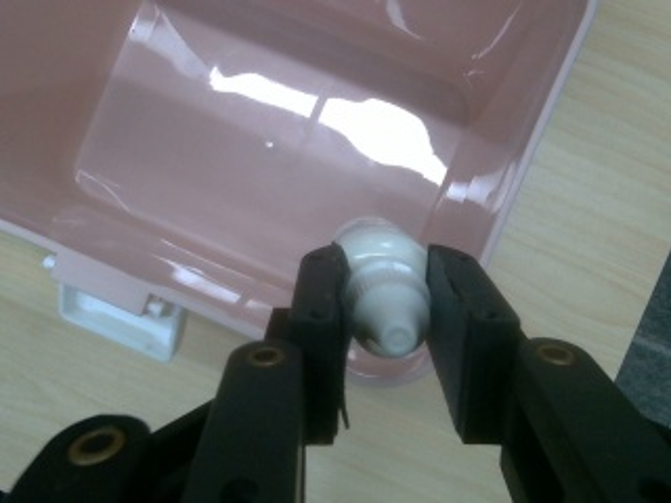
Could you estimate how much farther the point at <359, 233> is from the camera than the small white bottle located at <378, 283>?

0.024 m

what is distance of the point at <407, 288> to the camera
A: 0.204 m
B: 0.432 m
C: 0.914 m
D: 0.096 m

D

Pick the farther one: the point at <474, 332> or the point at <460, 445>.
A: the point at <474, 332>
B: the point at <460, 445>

B

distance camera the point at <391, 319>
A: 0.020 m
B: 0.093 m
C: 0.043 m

B

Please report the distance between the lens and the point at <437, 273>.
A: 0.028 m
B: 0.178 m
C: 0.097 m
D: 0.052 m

C

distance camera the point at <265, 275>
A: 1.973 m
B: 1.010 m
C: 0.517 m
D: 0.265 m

D

